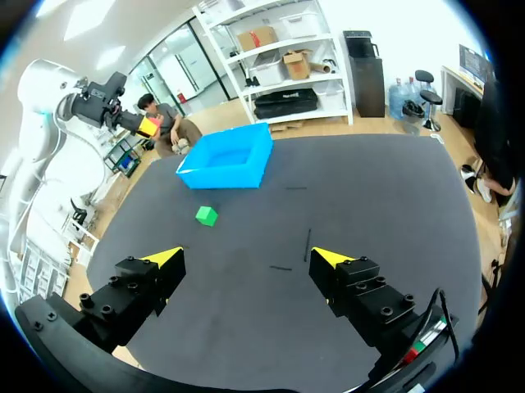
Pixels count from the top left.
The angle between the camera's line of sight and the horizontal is 47 deg.
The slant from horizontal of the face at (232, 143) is 84 deg.
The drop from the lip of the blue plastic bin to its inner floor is 7.1 cm.
